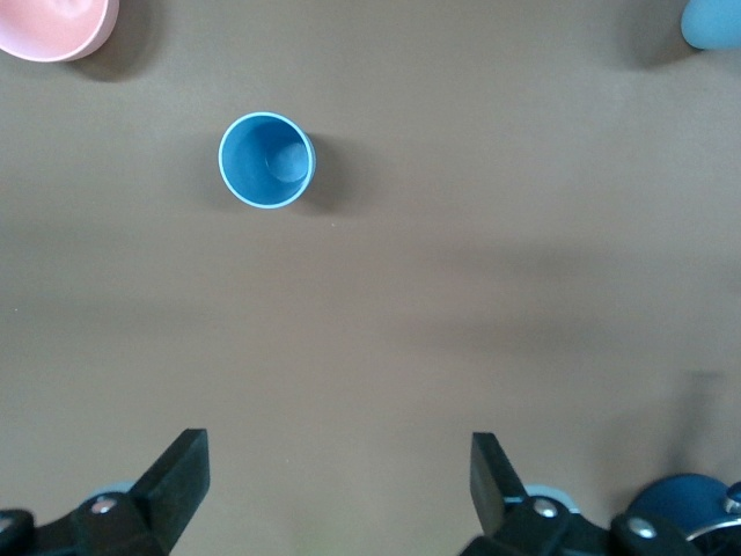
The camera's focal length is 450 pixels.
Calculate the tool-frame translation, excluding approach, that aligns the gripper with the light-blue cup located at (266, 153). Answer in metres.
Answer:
Move the gripper 0.099 metres left and 0.156 metres up.
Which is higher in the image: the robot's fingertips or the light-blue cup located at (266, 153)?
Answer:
In the image, the light-blue cup located at (266, 153) appears higher than the robot's fingertips.
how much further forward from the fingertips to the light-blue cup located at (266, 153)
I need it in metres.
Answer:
About 0.330 metres, forward only.
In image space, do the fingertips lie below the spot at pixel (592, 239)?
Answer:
Yes.
